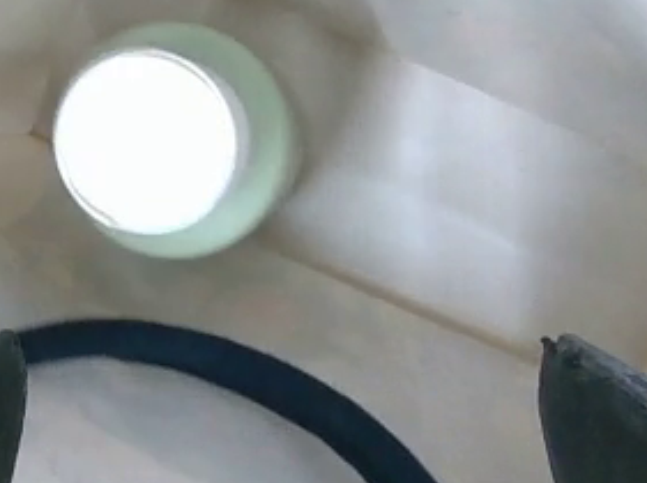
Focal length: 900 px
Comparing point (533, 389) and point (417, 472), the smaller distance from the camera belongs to point (417, 472).
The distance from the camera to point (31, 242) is 32.1cm.
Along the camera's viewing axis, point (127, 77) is 22.7cm out.
